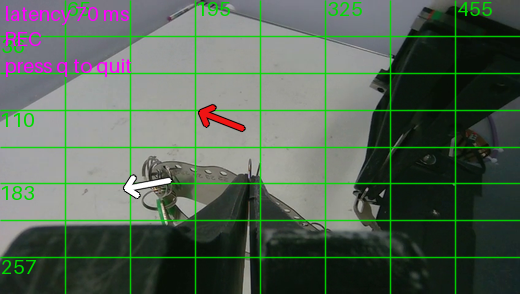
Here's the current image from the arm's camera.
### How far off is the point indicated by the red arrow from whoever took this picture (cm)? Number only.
54.4

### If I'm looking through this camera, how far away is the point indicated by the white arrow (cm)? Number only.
42.9

